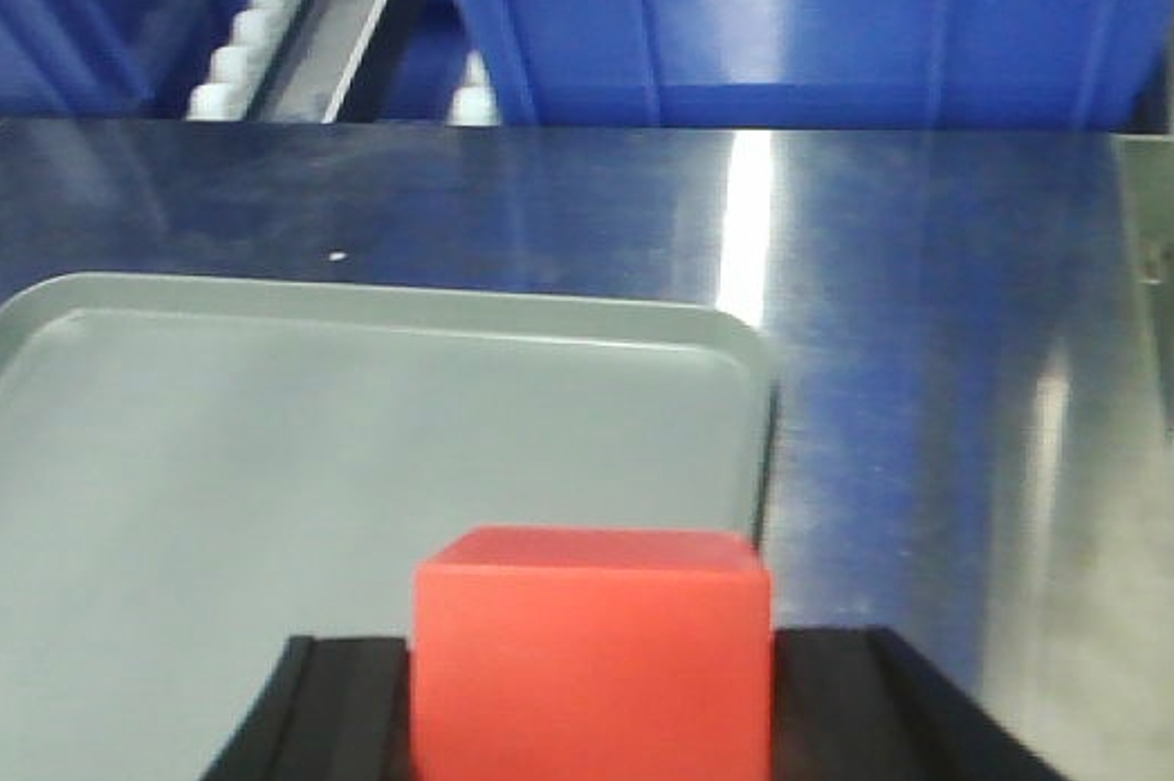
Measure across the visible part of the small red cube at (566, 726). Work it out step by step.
Physical size ≈ 3.3 cm
Edges: (410, 723), (769, 732)
Size in pixels = √((769 - 410)² + (732 - 723)²) = 359 px
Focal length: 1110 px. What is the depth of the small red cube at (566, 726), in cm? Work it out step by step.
Depth = focal length × physical size / size in pixels = 1110 × 3.3 / 359 = 10.2 cm
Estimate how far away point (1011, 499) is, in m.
0.379
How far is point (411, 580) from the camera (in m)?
0.391
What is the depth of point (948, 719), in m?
0.095
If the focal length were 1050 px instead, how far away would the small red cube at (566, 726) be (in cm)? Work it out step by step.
Depth = focal length × physical size / size in pixels = 1050 × 3.3 / 359 = 9.7 cm
